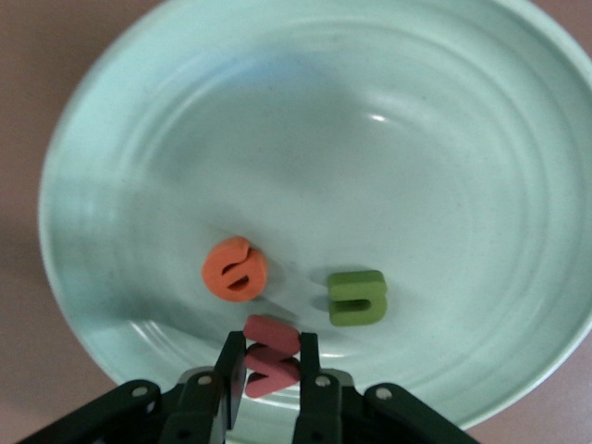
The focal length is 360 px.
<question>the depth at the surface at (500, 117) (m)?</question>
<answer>Its depth is about 0.119m.</answer>
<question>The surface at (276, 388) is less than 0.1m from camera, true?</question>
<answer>No</answer>
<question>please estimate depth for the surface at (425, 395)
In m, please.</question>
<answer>The surface at (425, 395) sits about 0.167m away.</answer>
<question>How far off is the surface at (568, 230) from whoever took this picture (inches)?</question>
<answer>About 5.1in.</answer>
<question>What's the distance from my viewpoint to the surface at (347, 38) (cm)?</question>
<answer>It's roughly 10.8cm from the lens.</answer>
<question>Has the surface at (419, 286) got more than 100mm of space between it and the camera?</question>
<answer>Yes</answer>
